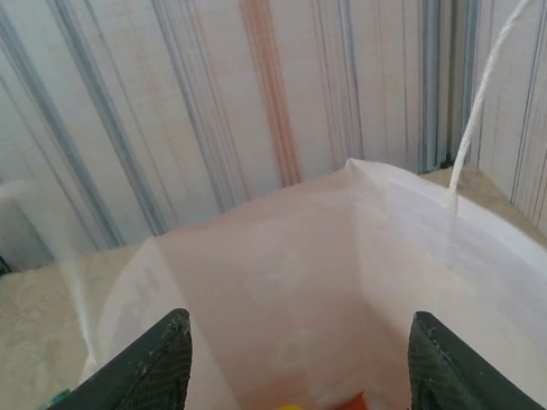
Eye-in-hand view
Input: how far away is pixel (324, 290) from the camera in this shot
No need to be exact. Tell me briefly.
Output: I'd say 11 inches.
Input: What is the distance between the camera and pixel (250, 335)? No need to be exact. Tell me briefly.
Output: The camera is 11 inches from pixel (250, 335).
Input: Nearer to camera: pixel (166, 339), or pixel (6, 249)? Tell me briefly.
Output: I'd say pixel (166, 339).
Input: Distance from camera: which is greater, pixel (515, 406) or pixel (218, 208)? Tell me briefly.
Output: Pixel (218, 208) is the farther one.
